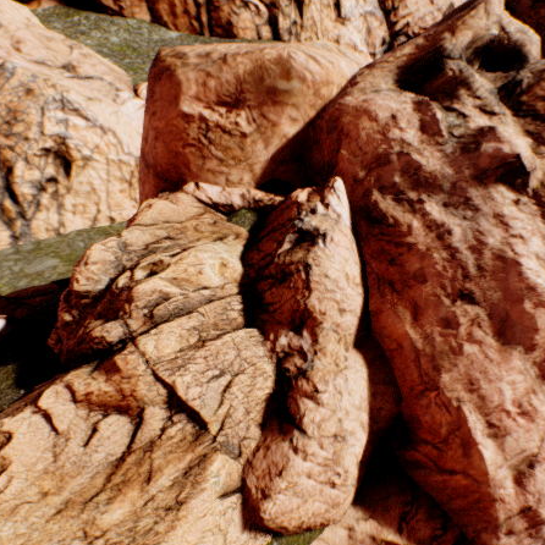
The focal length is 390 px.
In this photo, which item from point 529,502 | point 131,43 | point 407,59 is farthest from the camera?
point 131,43

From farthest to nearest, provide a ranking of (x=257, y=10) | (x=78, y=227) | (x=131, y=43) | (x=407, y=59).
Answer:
(x=257, y=10)
(x=131, y=43)
(x=78, y=227)
(x=407, y=59)

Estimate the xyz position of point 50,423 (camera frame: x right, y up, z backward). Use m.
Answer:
(-3.05, -2.14, -5.76)

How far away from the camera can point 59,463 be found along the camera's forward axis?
5.61m

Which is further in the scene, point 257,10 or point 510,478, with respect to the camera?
point 257,10

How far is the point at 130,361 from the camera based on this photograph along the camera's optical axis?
5710mm

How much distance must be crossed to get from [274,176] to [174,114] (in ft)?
6.95

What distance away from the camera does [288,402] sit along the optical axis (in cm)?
570

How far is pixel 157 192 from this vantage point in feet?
27.8

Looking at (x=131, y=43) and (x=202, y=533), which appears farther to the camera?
(x=131, y=43)

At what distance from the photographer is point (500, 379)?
192 inches

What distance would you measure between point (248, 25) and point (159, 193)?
2146 inches

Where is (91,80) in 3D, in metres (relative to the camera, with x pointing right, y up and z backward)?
(-10.90, 11.70, -26.61)

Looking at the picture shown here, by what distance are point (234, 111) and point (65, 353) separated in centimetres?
513

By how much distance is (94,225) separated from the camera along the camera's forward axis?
21.6m

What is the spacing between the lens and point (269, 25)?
54517mm

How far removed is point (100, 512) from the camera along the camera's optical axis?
5.18m

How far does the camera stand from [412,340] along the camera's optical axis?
18.3 feet

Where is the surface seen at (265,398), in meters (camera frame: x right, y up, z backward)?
(-0.08, -1.97, -5.96)

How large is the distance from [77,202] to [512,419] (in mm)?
21255

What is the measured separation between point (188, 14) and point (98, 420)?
2312 inches

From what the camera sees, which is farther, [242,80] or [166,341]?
[242,80]

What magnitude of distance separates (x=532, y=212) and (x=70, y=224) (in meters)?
20.5
